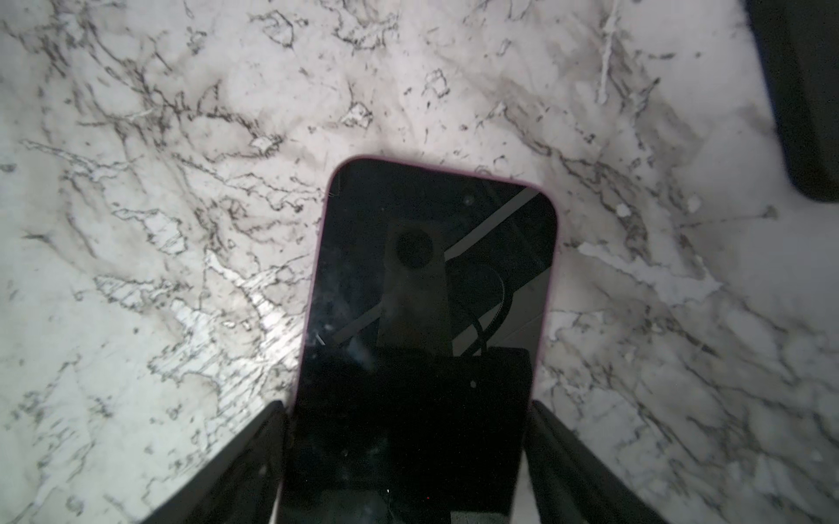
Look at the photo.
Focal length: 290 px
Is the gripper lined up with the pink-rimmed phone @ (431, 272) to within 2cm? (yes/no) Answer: no
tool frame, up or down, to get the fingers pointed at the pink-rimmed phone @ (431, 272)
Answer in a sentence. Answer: You'd move up.
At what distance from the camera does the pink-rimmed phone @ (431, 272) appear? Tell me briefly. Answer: 9.2cm from the camera.
